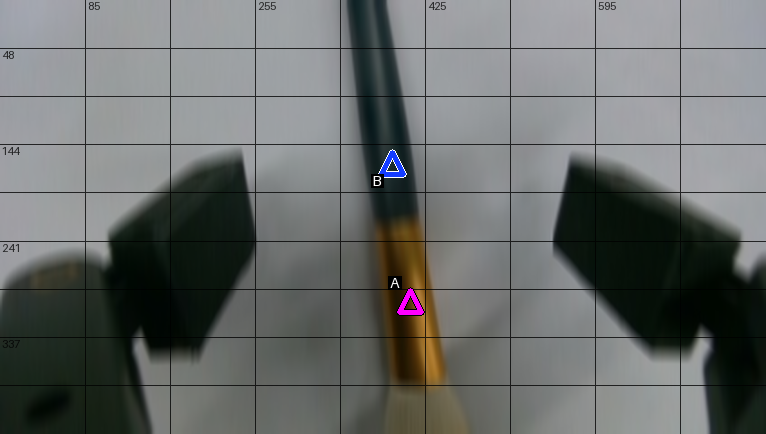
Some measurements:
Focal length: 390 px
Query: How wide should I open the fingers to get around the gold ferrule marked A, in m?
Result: Somewhere near 0.014 metres.
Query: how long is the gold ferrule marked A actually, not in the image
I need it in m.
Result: I'd put the gold ferrule marked A at 0.046 metres.
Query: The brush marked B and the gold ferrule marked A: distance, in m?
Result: roughly 0.037 metres
